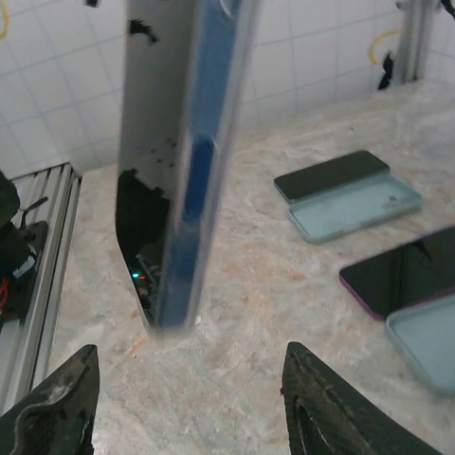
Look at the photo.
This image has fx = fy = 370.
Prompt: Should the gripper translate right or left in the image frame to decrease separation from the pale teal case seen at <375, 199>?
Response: right

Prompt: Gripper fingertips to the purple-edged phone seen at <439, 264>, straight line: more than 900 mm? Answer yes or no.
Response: no

